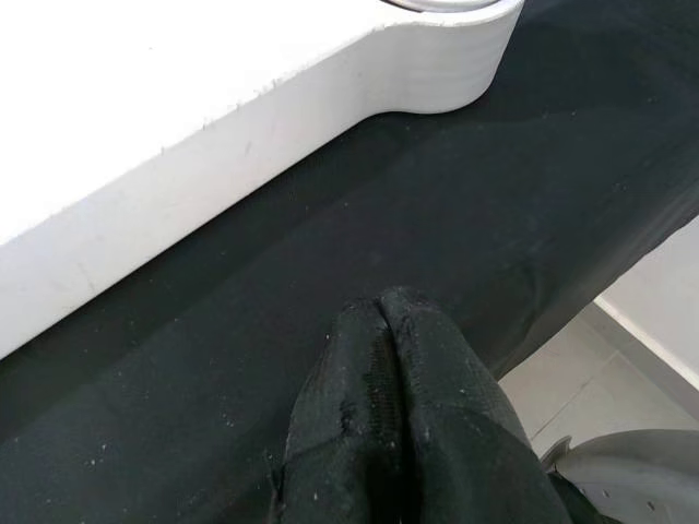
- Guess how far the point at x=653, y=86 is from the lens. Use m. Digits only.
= 0.184
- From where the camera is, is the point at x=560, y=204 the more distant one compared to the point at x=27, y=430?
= yes
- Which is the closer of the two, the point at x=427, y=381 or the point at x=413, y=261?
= point at x=427, y=381
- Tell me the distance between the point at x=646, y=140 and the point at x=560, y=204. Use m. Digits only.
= 0.050
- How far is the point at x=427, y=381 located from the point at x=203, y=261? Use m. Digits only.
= 0.106
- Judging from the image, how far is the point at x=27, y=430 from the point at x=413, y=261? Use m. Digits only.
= 0.126
